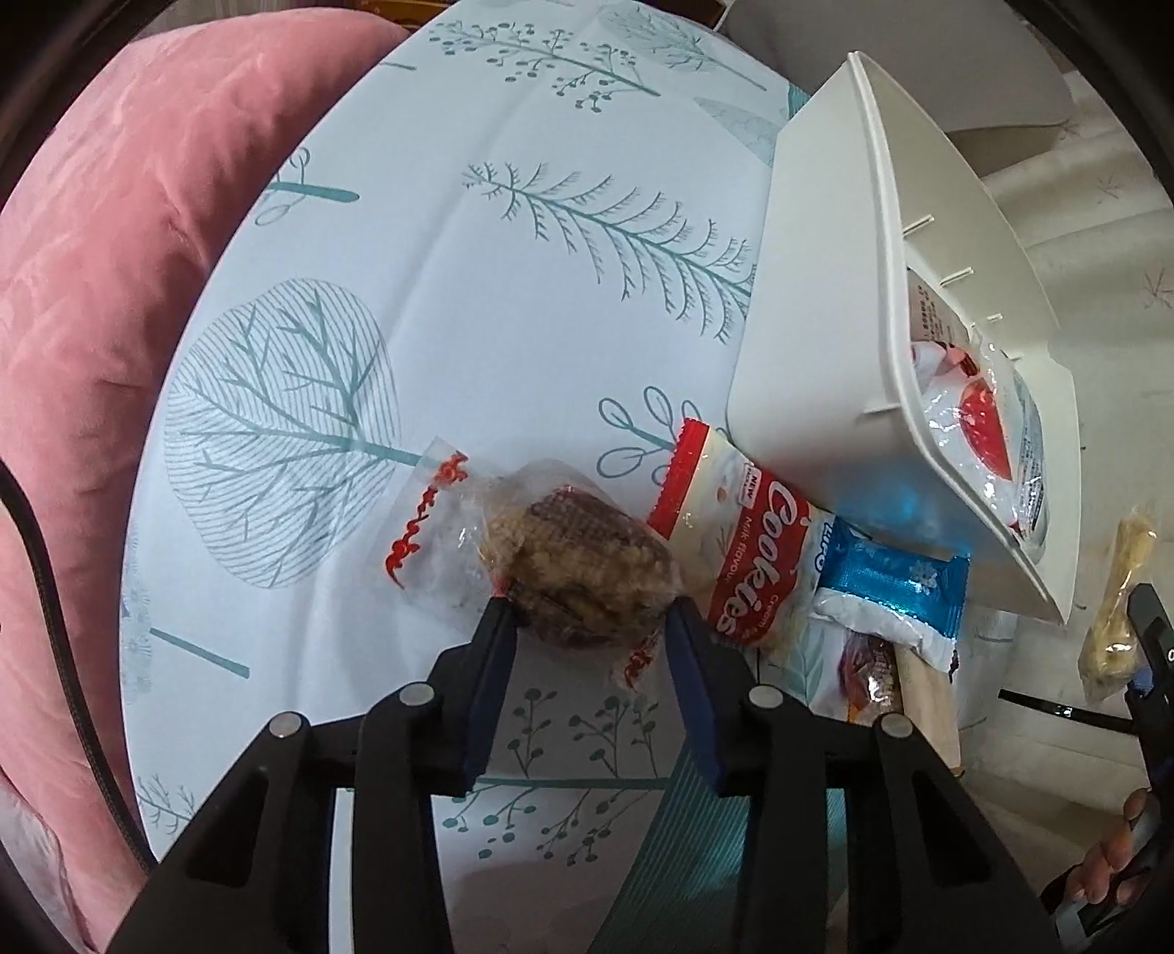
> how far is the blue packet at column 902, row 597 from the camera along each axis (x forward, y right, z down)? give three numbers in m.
[0.146, 0.128, 0.040]
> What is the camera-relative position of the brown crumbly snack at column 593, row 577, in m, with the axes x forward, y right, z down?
[0.111, 0.002, 0.020]
